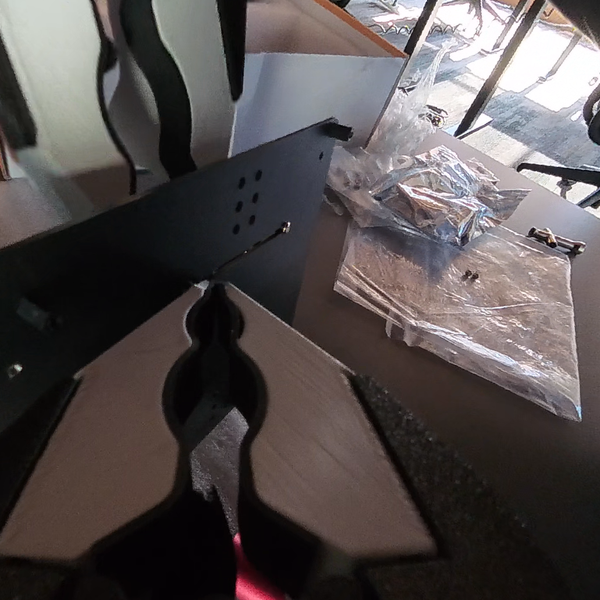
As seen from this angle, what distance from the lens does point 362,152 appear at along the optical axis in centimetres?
46.2

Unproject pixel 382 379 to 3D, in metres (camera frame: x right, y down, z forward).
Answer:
(0.044, 0.048, 0.284)

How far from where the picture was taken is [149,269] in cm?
12.3

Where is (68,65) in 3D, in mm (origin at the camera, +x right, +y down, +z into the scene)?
(-58, -58, 112)

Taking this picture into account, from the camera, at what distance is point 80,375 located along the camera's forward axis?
0.292 feet

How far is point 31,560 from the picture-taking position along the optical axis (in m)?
0.06

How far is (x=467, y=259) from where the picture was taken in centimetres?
40.1

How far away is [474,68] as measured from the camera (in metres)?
3.50

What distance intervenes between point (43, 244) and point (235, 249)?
0.261 ft

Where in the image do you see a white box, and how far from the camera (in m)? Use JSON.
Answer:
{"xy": [303, 102], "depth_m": 0.398}

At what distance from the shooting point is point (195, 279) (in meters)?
0.15

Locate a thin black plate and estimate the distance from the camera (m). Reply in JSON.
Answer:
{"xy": [178, 220], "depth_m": 0.127}

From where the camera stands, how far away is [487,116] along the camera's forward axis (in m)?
2.89
